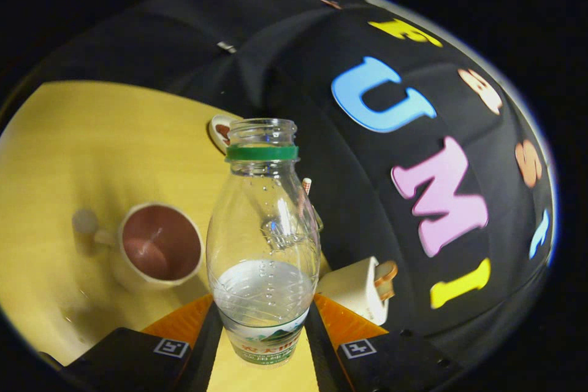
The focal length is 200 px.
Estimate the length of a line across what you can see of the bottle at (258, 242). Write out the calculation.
True size ≈ 5.6 cm
Opposite edges: (206, 242), (319, 242)
Size in the image = 319 − 206 = 113 px
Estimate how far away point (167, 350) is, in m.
0.060
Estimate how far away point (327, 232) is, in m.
0.647
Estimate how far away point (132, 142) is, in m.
0.287
